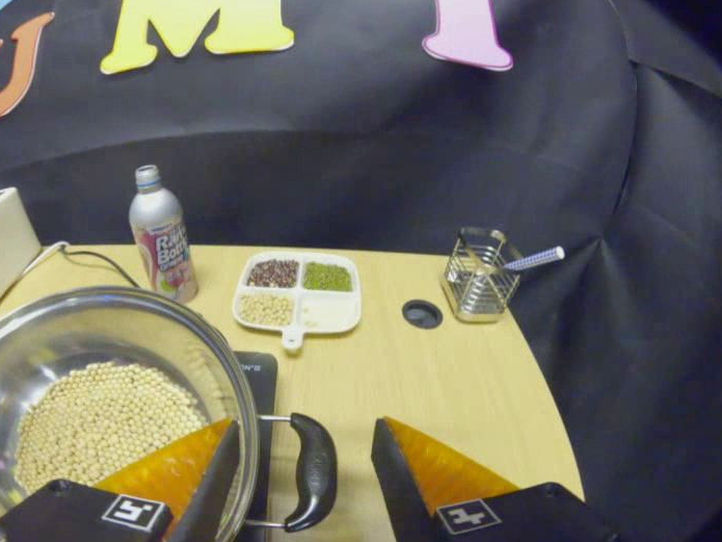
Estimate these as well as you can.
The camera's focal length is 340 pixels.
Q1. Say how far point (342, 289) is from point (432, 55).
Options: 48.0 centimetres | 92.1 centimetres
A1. 48.0 centimetres

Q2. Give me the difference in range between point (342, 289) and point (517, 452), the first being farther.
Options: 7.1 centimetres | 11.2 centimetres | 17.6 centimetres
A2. 17.6 centimetres

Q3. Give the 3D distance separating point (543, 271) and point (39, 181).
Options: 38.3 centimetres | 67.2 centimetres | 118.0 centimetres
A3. 118.0 centimetres

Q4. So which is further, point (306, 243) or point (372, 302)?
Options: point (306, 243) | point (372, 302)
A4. point (306, 243)

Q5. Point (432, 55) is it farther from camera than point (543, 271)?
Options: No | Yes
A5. No

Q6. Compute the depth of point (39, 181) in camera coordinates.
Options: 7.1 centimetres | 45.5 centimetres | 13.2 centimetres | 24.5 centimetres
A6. 45.5 centimetres

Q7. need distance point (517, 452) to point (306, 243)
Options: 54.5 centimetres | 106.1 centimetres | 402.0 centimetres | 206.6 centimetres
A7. 54.5 centimetres

